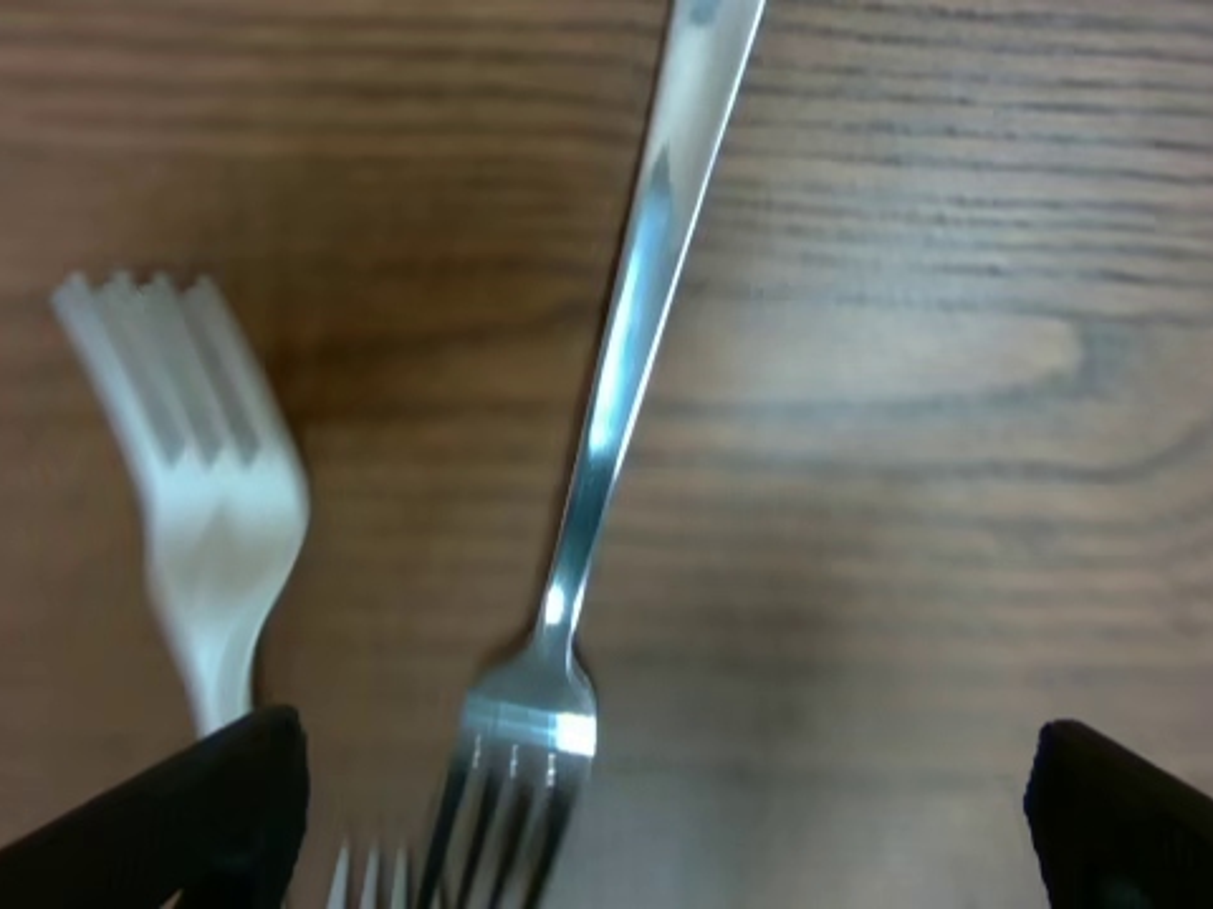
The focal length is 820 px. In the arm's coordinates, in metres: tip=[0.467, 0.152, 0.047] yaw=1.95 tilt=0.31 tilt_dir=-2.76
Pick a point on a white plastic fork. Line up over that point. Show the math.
White plastic fork: pixel (155, 337)
Where the gripper would land: (668, 602)
Gap right in the picture ≈ -0.087 m
Gap up in the picture ≈ 0.046 m
Picture right, in the arm's axes = (cos(yaw), sin(yaw)) = (cos(1.95), sin(1.95)) = (-0.370, 0.929)
Picture up, in the arm's axes = (-sin(yaw), cos(yaw)) = (-0.929, -0.370)
Move = gap right * picture right + gap up * picture up = -0.087 * (-0.370, 0.929) + 0.046 * (-0.929, -0.370) = (-0.011, -0.098) m
Target = tip + move = (0.467, 0.152) + (-0.011, -0.098) = (0.456, 0.054) m
Length of the move = sqrt((-0.011)^2 + (-0.098)^2) = 0.099 m
Lined up to begin with (within 0.02 m)? 0.099 >= 0.02, so no
